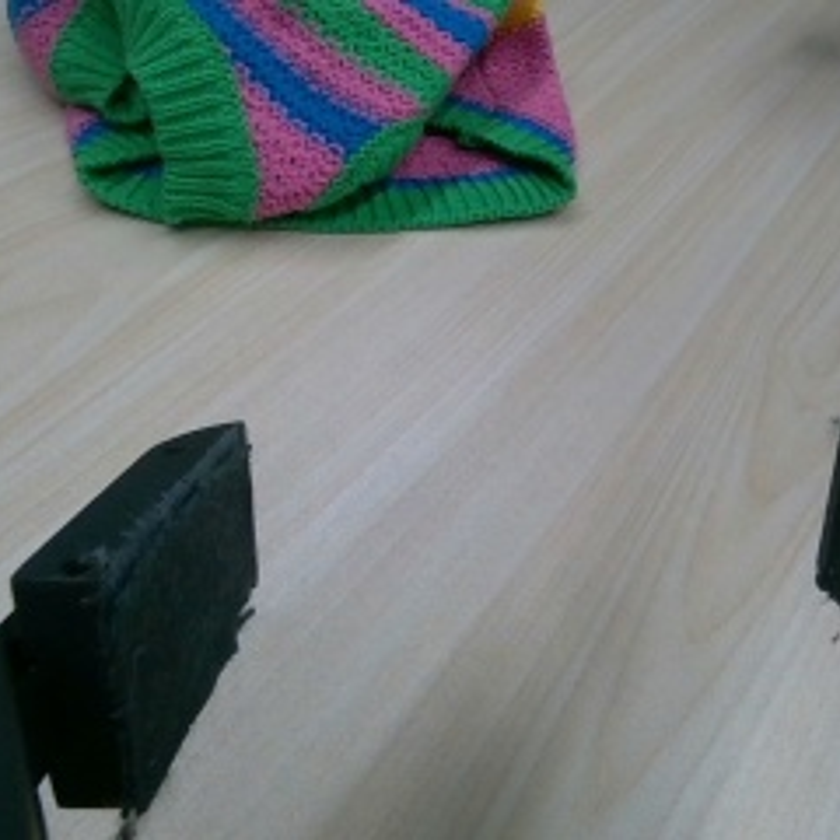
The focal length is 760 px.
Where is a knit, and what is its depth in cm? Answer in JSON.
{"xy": [316, 113], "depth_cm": 21.2}
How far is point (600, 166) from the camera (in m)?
0.265
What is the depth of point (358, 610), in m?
0.154
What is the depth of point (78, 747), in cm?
6.6
